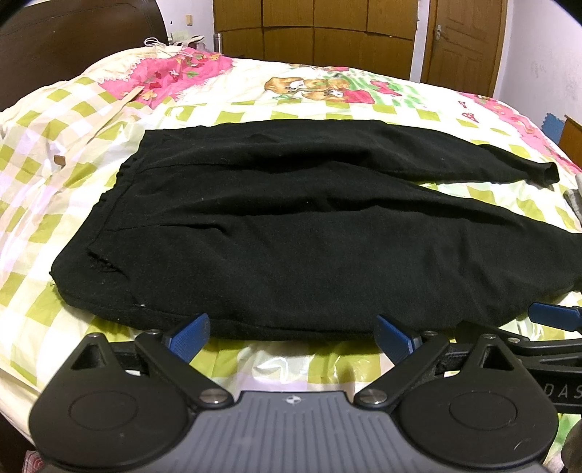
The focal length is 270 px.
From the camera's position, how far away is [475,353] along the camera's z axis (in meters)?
0.07

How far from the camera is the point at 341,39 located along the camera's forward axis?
5.400ft

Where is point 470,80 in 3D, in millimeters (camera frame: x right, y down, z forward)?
(1925, -1879, 2011)

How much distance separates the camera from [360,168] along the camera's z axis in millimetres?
307

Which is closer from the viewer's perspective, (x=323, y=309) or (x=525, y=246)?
(x=323, y=309)

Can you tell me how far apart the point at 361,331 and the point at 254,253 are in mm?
111

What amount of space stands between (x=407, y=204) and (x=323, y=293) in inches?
5.91

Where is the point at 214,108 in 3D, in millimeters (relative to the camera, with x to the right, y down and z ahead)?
(-166, -313, 507)

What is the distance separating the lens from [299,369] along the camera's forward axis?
0.18 metres

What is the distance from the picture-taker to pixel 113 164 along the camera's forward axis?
14.46 inches

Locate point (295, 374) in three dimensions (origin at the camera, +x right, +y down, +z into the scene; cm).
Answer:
(0.2, 8.2, 17.4)

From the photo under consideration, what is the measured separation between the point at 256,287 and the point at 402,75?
7.897 ft

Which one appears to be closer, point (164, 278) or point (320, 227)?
point (164, 278)

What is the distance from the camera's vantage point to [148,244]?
0.776 feet

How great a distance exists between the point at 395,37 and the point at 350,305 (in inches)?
93.38

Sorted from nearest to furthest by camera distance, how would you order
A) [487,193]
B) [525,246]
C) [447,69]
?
[525,246] < [487,193] < [447,69]

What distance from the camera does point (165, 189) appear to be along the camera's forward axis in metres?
0.29

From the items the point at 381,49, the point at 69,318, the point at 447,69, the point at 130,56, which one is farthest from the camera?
the point at 447,69

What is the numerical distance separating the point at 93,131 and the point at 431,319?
688mm

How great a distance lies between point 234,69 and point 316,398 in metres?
1.15

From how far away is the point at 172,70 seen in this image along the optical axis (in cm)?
74.0

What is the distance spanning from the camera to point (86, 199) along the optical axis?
30.8 centimetres

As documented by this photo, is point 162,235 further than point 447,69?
No
